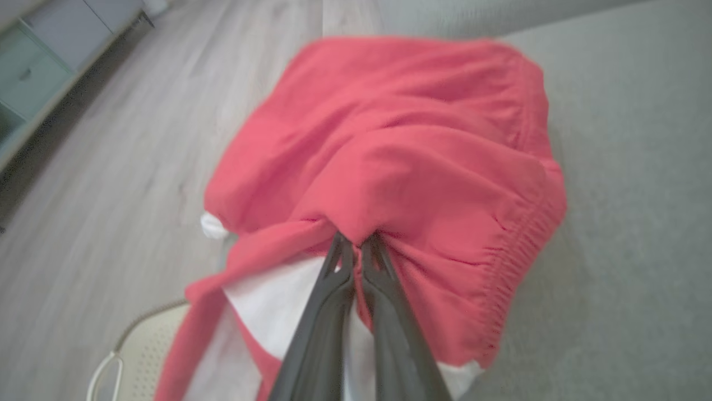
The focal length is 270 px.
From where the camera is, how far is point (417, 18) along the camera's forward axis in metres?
0.45

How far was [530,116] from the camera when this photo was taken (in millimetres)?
141

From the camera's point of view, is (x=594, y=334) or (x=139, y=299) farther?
(x=139, y=299)

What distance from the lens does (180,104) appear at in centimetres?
132.6

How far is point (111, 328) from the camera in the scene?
2.280 feet

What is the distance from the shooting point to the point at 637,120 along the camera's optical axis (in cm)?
16.9

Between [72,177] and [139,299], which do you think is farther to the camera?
[72,177]

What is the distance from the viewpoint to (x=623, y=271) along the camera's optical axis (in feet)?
0.42

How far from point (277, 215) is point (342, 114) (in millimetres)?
75

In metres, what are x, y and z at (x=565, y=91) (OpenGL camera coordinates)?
(0.156, 0.081, -0.202)

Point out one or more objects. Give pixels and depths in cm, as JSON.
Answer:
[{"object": "elastic waistband", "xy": [518, 245], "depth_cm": 10.6}]

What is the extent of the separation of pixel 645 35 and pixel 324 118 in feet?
0.90

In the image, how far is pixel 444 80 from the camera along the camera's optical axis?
0.16 metres

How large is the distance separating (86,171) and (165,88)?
58.9 centimetres

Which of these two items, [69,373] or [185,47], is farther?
[185,47]

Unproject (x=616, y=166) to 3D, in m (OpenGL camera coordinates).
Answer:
(0.154, 0.020, -0.156)

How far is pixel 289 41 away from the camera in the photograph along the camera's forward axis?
1.35m

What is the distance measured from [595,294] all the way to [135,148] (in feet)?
5.17
